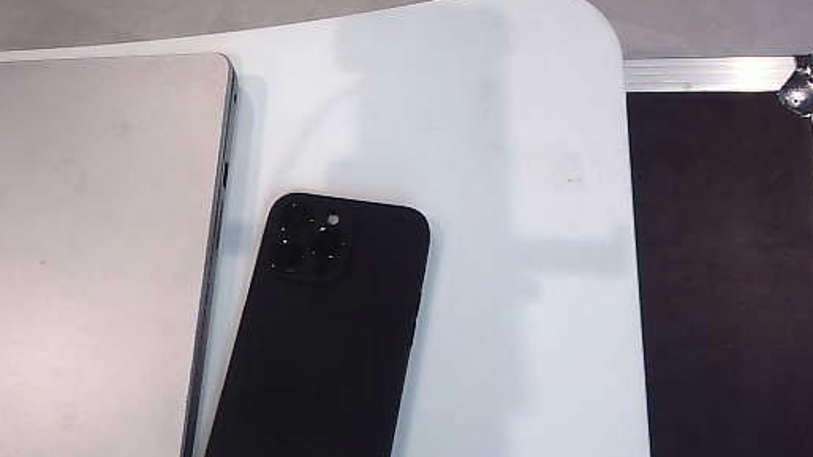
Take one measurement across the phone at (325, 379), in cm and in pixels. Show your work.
Real size: about 7.6 cm
Endpoints: (231, 360), (400, 395)
Apparent size = sqrt((400 - 231)^2 + (395 - 360)^2) = 173 px
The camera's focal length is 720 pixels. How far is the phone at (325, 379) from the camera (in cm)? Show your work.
Distance from the camera = focal length * real size / apparent size = 720 * 7.6 / 173 = 31.6 cm
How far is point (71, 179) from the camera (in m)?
0.367
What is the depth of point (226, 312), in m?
0.348
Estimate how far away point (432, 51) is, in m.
0.378
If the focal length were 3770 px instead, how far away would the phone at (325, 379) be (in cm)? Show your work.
Distance from the camera = focal length * real size / apparent size = 3770 * 7.6 / 173 = 165.6 cm
